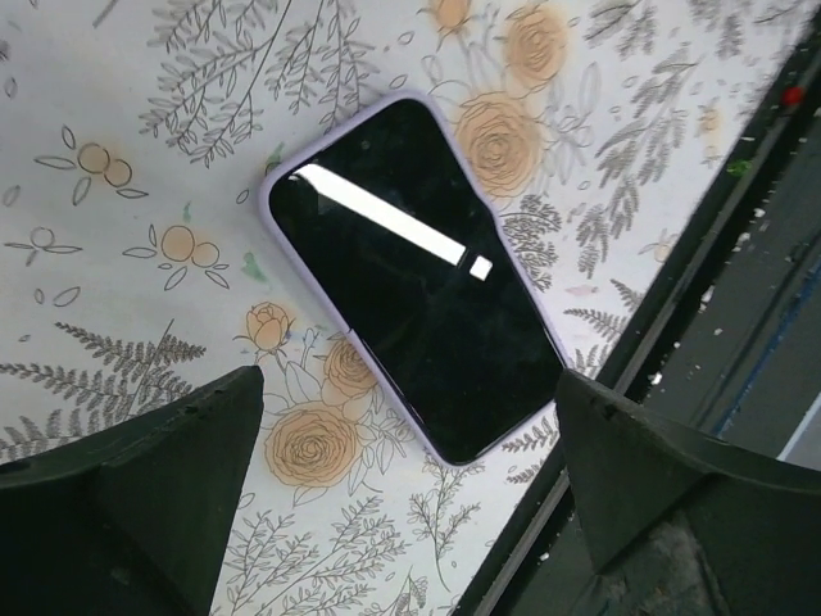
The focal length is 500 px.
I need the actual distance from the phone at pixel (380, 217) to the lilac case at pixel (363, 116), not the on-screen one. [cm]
3.6 centimeters.

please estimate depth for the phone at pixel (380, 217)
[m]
0.186 meters.

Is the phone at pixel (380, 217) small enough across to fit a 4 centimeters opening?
Nope.

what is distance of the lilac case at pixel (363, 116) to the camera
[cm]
17.6 centimeters.

